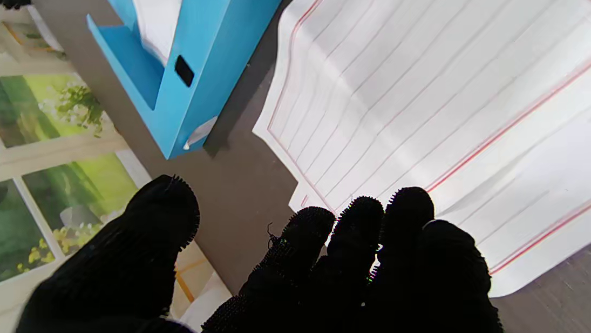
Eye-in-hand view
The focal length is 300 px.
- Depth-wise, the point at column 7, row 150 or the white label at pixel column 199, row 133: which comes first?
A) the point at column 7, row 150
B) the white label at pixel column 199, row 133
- B
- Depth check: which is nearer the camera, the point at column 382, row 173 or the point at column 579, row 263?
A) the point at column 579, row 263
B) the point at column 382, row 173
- A
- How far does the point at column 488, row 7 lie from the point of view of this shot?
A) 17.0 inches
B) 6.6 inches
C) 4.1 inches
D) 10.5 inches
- B
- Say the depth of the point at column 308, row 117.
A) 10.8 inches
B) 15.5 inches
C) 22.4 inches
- A
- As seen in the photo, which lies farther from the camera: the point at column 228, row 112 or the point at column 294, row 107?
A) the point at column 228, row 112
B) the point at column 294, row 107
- A
